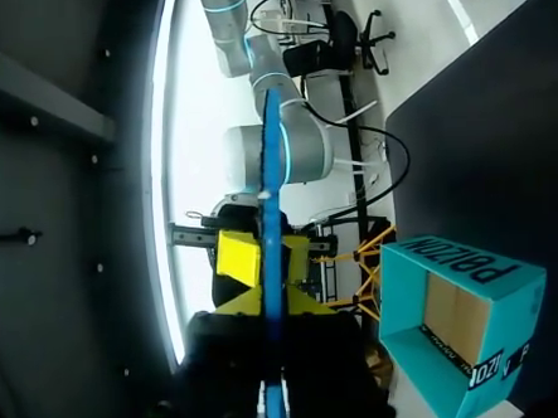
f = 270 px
The estimated depth of the insole near <272, 199> from the camera is 0.1 m.
The segment joining the insole near <272, 199> and the shoebox near <455, 325> has a length of 0.7 m.
The point at <141, 20> has a depth from the camera of 2.8 m.
The camera sees the point at <64, 287> at a depth of 2.1 m.
Measured from the camera, the shoebox near <455, 325> is 0.5 m away.
Of the point at <375, 297> and the point at <145, 350>, the one nearer the lens is the point at <375, 297>.
Between the point at <171, 205> and the point at <72, 355>, the one that comes first in depth is the point at <72, 355>.
